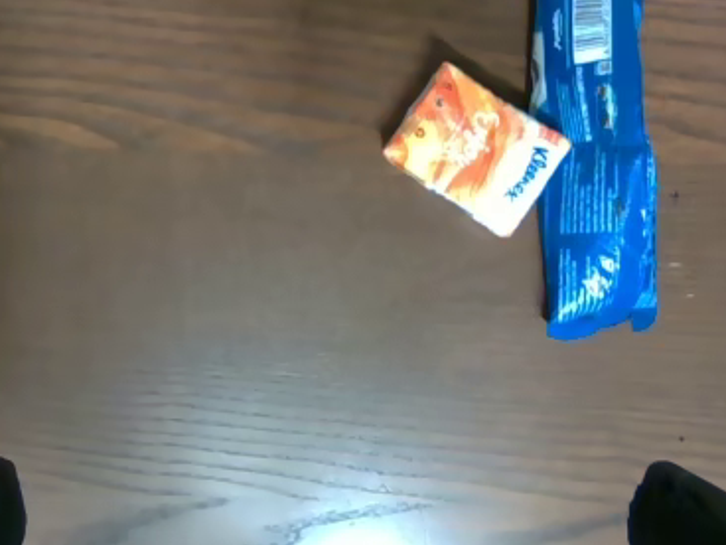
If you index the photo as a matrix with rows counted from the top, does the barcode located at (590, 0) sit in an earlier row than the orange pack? Yes
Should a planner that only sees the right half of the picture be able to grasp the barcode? Yes
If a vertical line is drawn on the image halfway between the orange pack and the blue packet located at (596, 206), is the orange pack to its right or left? Left
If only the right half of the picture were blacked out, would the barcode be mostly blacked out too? Yes
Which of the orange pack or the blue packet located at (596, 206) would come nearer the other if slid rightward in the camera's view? The orange pack
